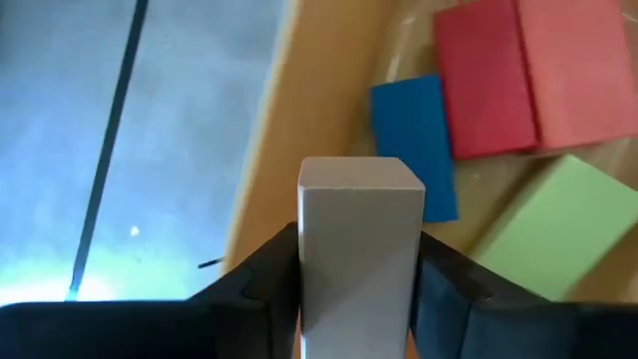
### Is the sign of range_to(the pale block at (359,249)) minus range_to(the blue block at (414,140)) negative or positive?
negative

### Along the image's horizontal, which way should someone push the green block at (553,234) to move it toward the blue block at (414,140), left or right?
left

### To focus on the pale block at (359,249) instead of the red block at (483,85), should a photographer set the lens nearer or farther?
nearer

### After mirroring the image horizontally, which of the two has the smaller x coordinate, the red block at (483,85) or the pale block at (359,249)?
the red block

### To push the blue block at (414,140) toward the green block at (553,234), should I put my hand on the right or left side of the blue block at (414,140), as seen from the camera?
left

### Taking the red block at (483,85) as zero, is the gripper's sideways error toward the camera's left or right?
left

